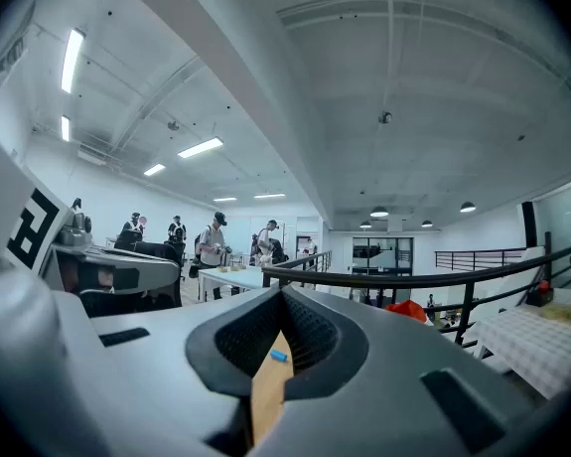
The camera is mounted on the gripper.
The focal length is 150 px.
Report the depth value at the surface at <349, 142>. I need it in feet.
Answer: 9.3 feet
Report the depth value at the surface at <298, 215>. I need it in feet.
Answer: 19.2 feet
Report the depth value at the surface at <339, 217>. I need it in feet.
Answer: 22.2 feet
